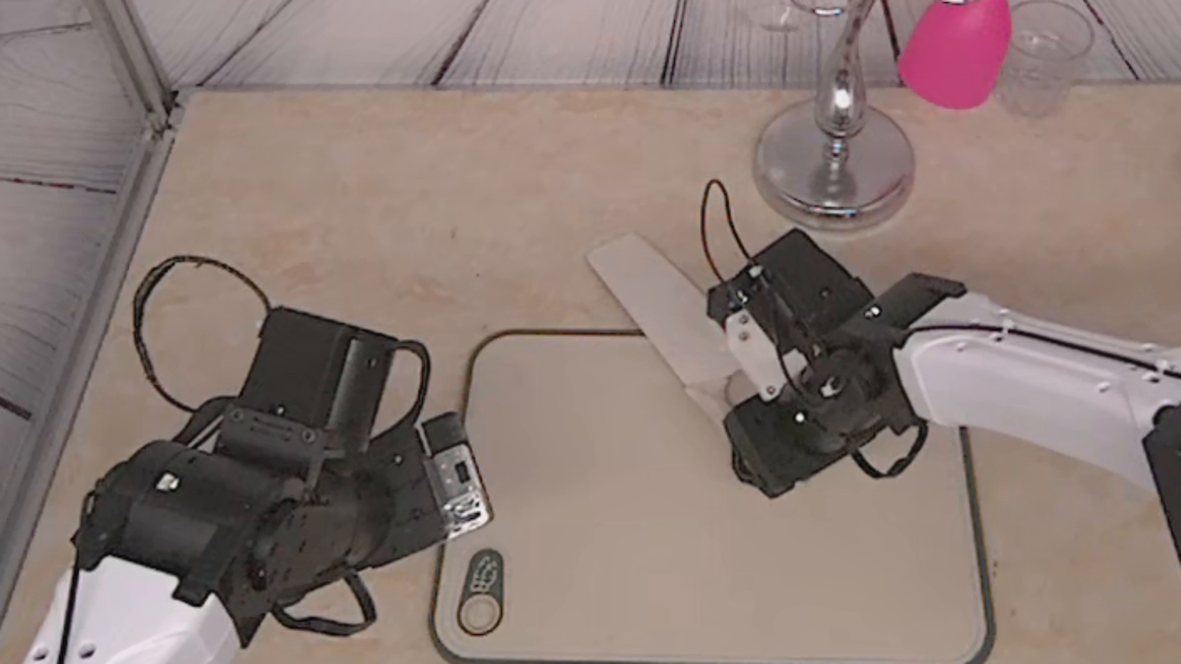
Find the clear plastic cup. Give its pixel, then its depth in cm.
(1049, 37), 122.1 cm
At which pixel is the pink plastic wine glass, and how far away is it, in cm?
(955, 52), 105.0 cm
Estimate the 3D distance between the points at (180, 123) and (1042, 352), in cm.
91.8
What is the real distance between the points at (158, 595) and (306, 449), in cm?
9.9
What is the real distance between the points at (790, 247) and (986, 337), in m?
0.16
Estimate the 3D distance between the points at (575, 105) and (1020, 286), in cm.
45.3
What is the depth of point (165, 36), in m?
1.22
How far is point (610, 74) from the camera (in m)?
1.27
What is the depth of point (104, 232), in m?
1.19
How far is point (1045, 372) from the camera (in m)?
0.62
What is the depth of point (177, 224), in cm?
114.3
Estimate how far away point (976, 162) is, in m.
1.18
